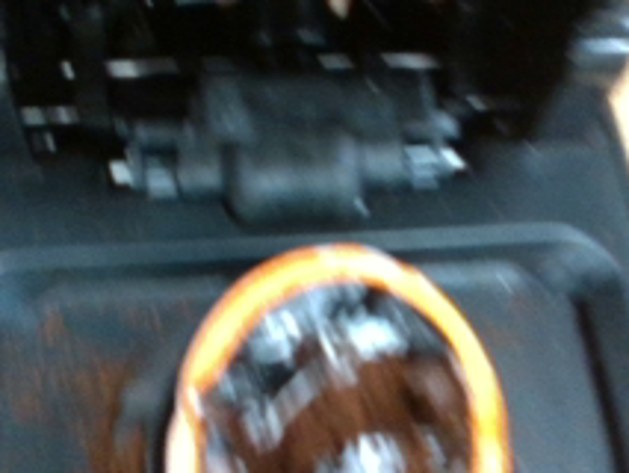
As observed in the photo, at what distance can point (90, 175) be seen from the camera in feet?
0.476

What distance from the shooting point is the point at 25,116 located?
142mm

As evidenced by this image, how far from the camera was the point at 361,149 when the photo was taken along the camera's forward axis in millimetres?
147

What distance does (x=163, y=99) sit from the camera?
150mm

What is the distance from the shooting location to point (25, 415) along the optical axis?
0.135m

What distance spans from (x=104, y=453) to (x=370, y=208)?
0.056 metres

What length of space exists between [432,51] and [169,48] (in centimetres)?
4.6

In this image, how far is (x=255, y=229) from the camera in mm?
144

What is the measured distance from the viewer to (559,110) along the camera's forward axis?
152 millimetres

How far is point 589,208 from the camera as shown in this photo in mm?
152

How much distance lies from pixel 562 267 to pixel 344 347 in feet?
0.150

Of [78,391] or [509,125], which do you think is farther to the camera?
[509,125]

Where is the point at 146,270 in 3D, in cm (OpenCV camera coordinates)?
(-2.7, 0.5, 14.3)

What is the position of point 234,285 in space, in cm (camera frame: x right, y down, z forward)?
(-1.3, 0.8, 14.3)

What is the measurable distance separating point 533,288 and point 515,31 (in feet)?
0.142

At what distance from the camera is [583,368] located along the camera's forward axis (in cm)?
14.8

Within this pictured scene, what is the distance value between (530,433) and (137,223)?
0.070 meters

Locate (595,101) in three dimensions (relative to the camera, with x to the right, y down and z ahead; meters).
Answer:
(0.047, -0.022, 0.152)

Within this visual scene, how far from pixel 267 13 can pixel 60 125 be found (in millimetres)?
39
